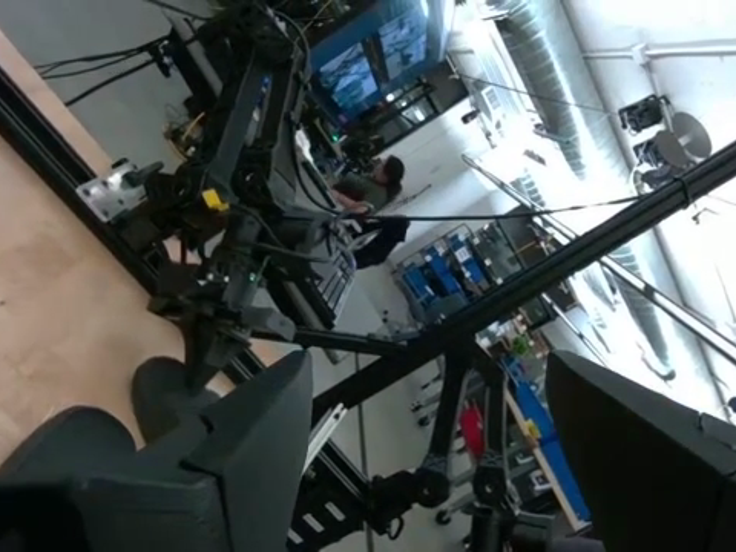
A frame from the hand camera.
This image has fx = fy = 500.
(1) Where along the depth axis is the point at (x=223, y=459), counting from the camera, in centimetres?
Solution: It's about 6.2 cm away.
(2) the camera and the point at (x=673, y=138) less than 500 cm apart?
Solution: Yes
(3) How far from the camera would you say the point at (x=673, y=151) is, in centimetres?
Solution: About 224.8 cm.
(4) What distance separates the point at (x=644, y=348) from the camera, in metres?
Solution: 4.617 m or so.
